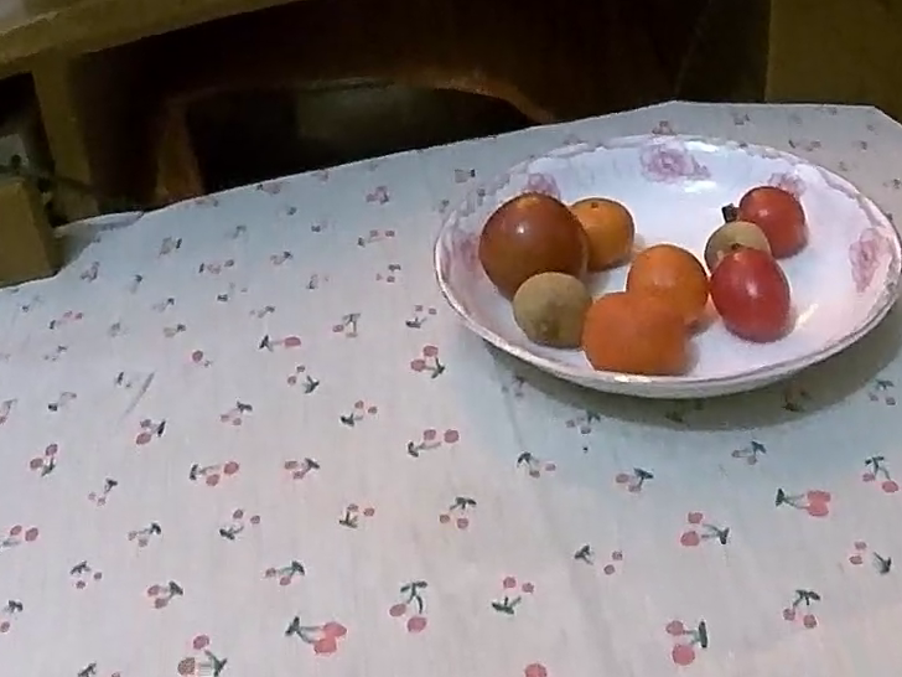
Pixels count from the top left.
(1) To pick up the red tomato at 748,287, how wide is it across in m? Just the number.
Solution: 0.029
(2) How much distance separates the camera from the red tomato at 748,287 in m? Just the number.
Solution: 0.318
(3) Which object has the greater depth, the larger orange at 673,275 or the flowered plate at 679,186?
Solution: flowered plate
